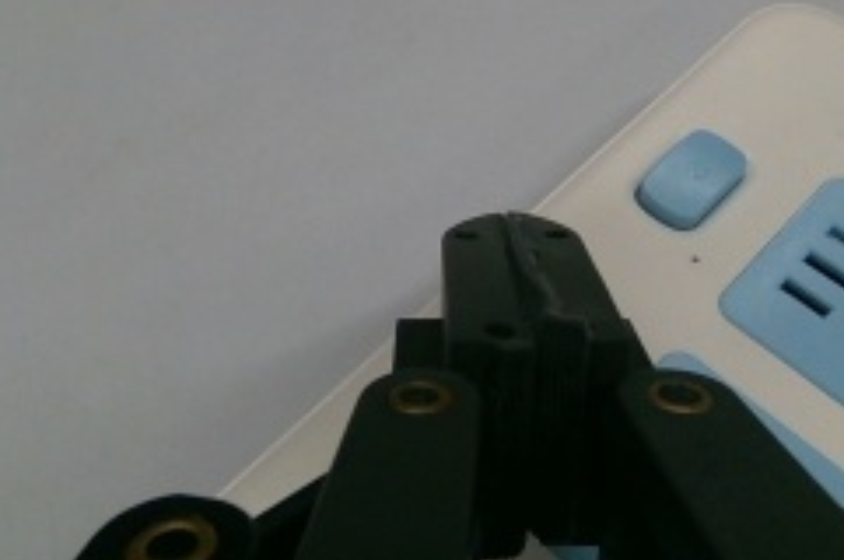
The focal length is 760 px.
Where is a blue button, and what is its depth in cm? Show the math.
Location: (691, 180)
Edge pixels: (665, 154), (717, 205)
Apparent span = √((717 - 665)² + (205 - 154)²) = 73 px
True span ≈ 1.2 cm
Depth = focal length × true span / apparent span = 760 × 1.2 / 73 = 12.5 cm
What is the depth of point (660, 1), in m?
0.183
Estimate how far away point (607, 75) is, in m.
0.173
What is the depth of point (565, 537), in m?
0.081
